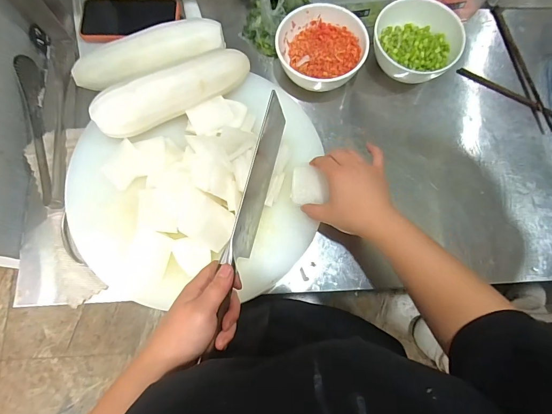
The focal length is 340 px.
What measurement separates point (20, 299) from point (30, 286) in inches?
0.85

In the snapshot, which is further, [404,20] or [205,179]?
[404,20]

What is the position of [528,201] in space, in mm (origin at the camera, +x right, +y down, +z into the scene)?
(382, -8, 508)

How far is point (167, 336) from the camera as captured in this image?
0.304 m

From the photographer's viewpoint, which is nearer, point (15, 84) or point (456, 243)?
point (456, 243)

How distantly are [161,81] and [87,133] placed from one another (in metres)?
0.149

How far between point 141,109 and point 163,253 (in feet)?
0.637

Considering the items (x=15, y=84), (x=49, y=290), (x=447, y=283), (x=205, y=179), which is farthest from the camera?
(x=15, y=84)

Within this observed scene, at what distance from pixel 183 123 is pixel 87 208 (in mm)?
183

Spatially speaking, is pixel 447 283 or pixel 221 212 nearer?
pixel 447 283

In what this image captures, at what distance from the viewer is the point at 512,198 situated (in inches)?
20.04

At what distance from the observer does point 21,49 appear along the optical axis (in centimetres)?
57.6

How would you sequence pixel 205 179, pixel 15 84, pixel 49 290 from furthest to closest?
1. pixel 15 84
2. pixel 49 290
3. pixel 205 179

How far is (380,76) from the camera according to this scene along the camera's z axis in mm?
574

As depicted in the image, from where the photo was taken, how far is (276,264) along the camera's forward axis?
0.459m

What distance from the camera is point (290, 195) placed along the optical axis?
18.68 inches

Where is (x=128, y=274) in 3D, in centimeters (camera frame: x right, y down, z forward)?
(-20.0, 9.1, 45.5)

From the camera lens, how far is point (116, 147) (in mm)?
493

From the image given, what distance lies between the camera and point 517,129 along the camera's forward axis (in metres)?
0.547

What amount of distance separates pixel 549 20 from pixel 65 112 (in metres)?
0.891

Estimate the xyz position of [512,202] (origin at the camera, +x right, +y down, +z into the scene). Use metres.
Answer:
(0.356, -0.007, 0.506)

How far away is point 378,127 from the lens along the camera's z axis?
53.7 centimetres

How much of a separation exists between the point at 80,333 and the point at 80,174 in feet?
3.341
